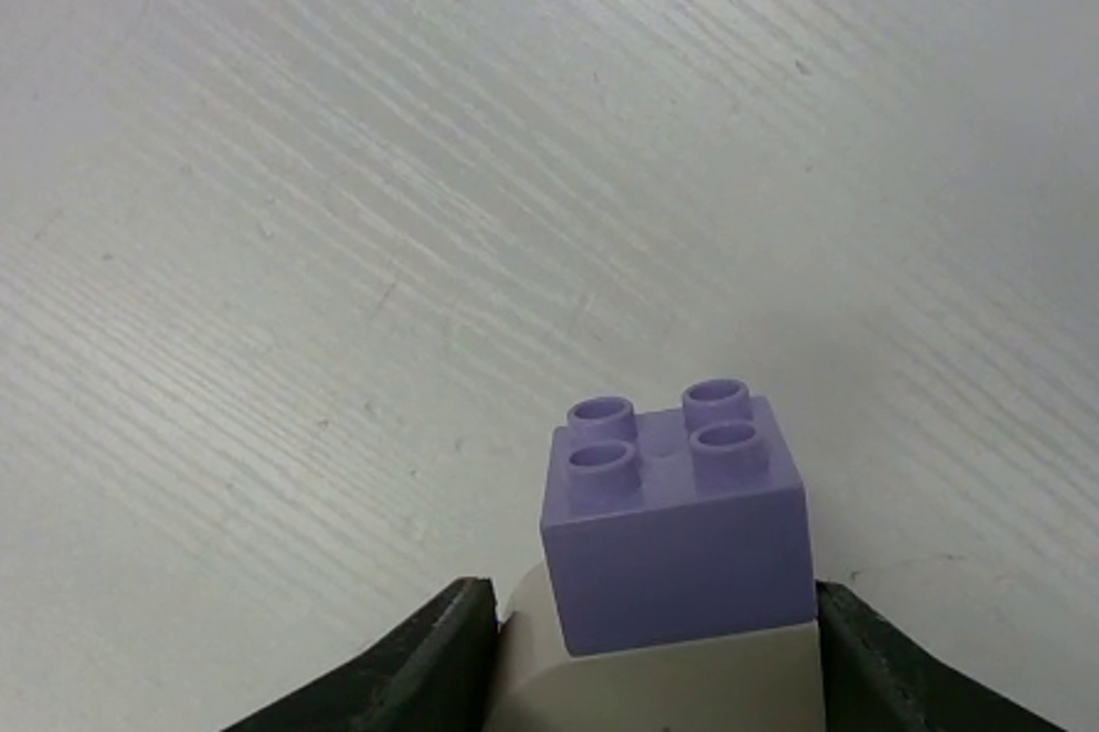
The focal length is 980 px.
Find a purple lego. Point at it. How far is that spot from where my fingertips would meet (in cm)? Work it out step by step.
Where the fingertips would meet: at (647, 603), depth ≈ 14.9 cm
Purple lego: at (673, 513), depth ≈ 11.4 cm
Forward = object depth - fingertip depth = 11.4 - 14.9 = -3.5 cm
Right of the fingertips ≈ 0.3 cm
Down from the fingertips ≈ -1.5 cm
Straight-line distance = √(forward² + right² + down²) = √((-3.5)² + 0.3² + (-1.5)²) = 3.8 cm
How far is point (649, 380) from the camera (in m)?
0.177
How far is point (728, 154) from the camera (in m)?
0.168
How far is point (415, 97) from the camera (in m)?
0.173
